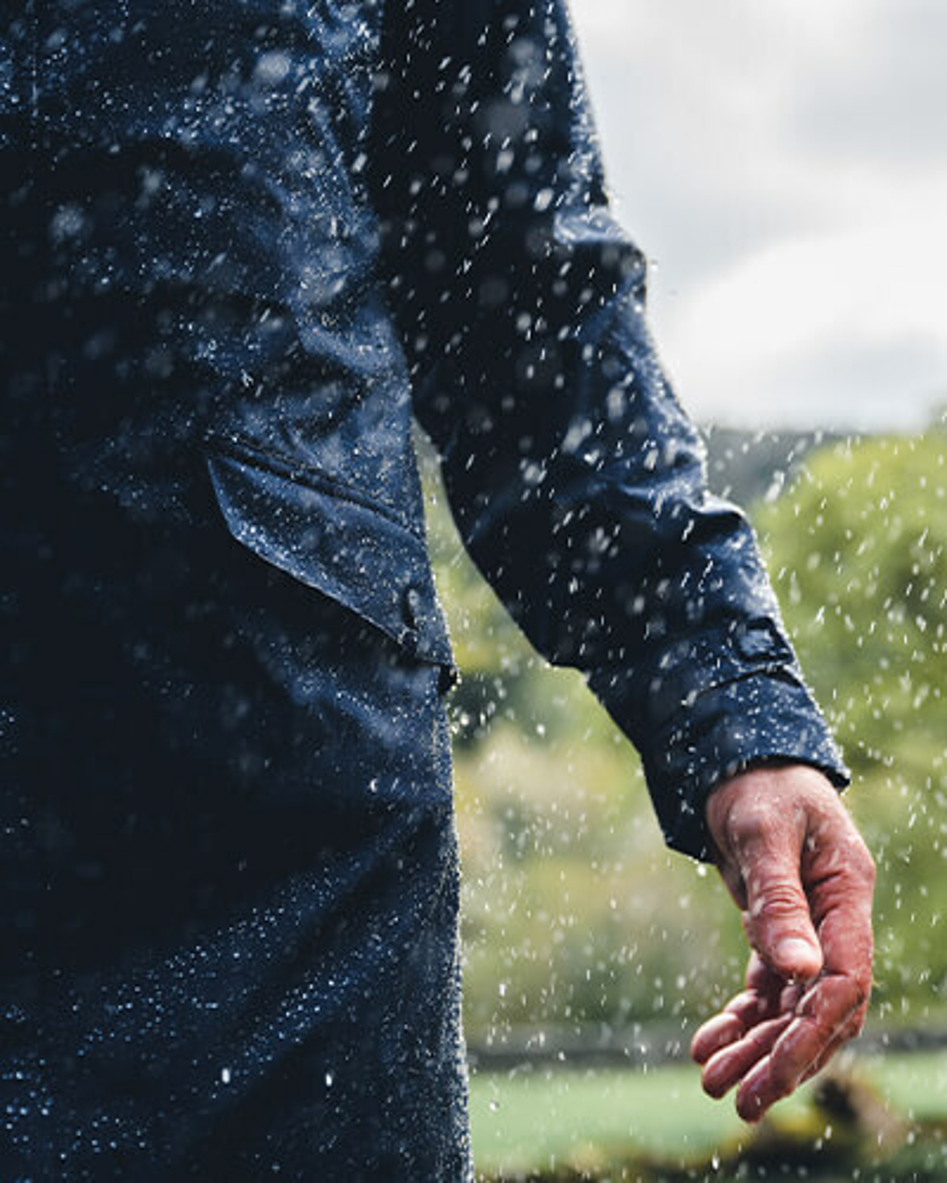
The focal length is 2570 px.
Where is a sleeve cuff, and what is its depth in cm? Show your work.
Location: (718, 734)
Edge pixels: (640, 751), (820, 713)
Size in pixels = √((820 − 640)² + (751 − 713)²) = 184 px
Actual size ≈ 10.1 cm
Distance = focal length × actual size ÷ size in pixels = 2570 × 10.1 ÷ 184 = 141.1 cm
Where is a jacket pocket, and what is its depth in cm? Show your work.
Location: (335, 547)
Edge pixels: (207, 453), (455, 668)
Size in pixels = √((455 − 207)² + (668 − 453)²) = 328 px
Actual size ≈ 16.0 cm
Distance = focal length × actual size ÷ size in pixels = 2570 × 16.0 ÷ 328 = 125.4 cm
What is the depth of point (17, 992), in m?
1.178
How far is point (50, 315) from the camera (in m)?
1.213
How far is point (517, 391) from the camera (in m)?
1.480
